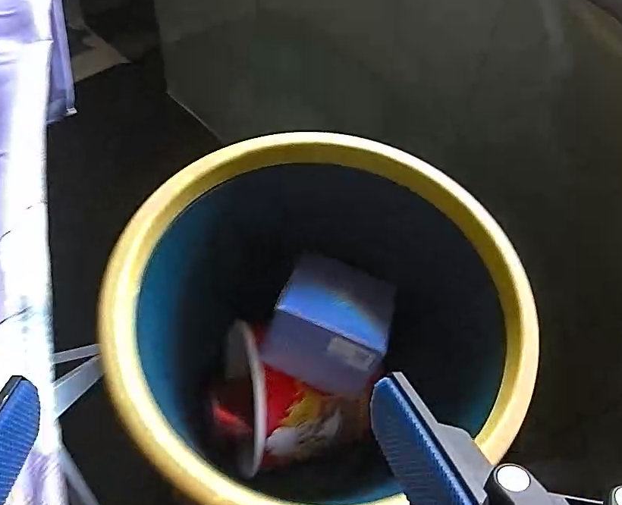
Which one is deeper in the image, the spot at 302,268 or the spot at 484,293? Of the pair the spot at 484,293 and the spot at 302,268, the one farther out is the spot at 302,268.
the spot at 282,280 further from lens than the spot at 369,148 Yep.
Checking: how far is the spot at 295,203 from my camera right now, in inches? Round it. The spot at 295,203 has a depth from the camera of 12 inches.
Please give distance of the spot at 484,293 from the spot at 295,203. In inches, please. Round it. The actual distance between the spot at 484,293 and the spot at 295,203 is close to 5 inches.
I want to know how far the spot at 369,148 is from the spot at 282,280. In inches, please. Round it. In the real scene, the spot at 369,148 and the spot at 282,280 are separated by 5 inches, point to point.
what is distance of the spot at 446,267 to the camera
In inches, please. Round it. The z-distance from the camera to the spot at 446,267 is 11 inches.
